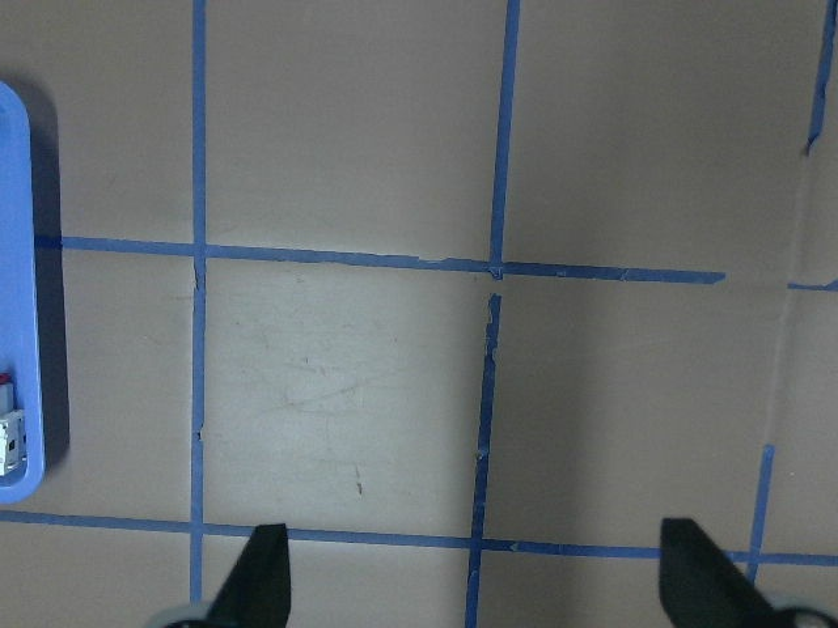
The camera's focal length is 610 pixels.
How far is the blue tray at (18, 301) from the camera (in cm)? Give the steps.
Real span ≈ 30.5 cm
Edges: (22, 105), (22, 499)
Span in pixels = 499 − 105 = 394 px
Depth = focal length × real span / span in pixels = 610 × 30.5 / 394 = 47.2 cm
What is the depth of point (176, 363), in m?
0.50
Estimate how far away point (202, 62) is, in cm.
46.6
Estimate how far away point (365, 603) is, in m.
0.53
